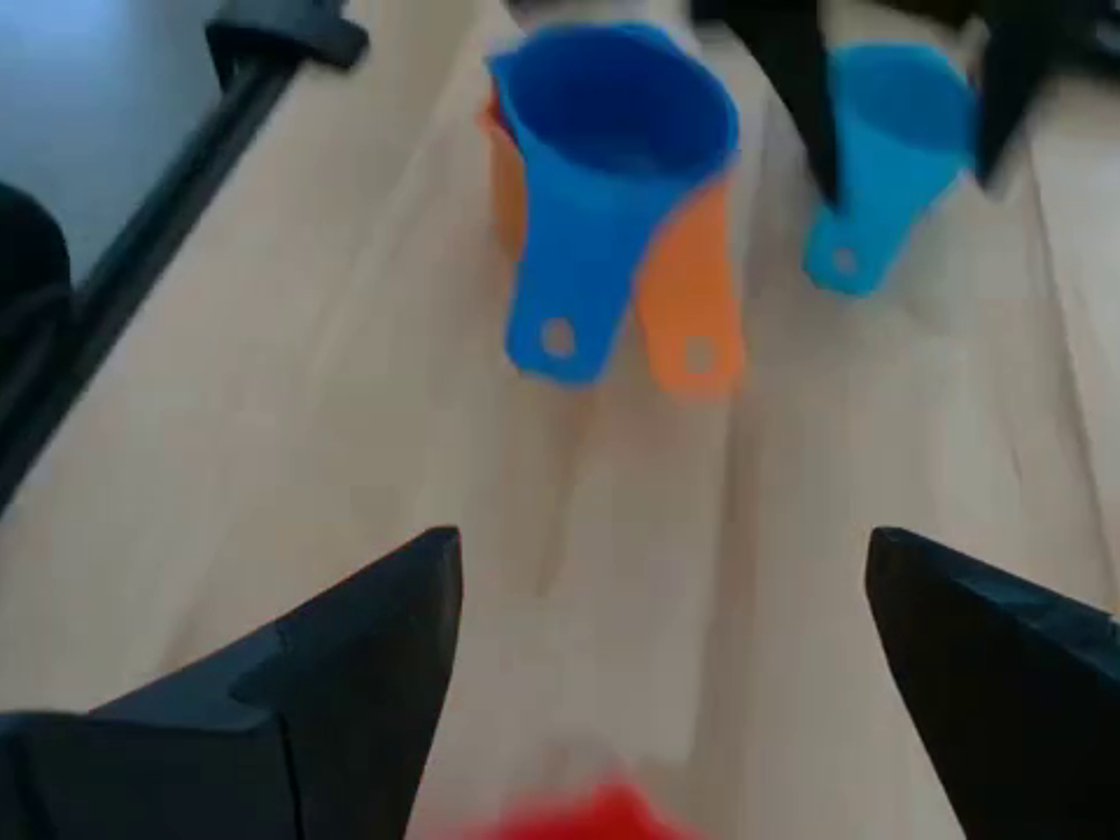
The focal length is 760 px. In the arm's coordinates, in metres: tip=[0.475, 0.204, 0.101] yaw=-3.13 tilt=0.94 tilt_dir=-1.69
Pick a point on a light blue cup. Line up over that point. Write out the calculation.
Light blue cup: pixel (904, 96)
Going straight down, the gripper lands at: (575, 718)
Error right in the image ~ 0.134 m
Error up in the image ~ 0.254 m
Image right, in the arm's axes = (cos(yaw), sin(yaw)) = (cos(-3.13), sin(-3.13)) = (-1.000, -0.012)
Image up, in the arm's axes = (-sin(yaw), cos(yaw)) = (0.012, -1.000)
Move = error right * image right + error up * image up = 0.134 * (-1.000, -0.012) + 0.254 * (0.012, -1.000) = (-0.131, -0.256) m
Goal = tip + move = (0.475, 0.204) + (-0.131, -0.256) = (0.344, -0.052) m
Length of the move = sqrt((-0.131)**2 + (-0.256)**2) = 0.288 m
Already lined up (within 0.02 m)? 0.288 >= 0.02, so no
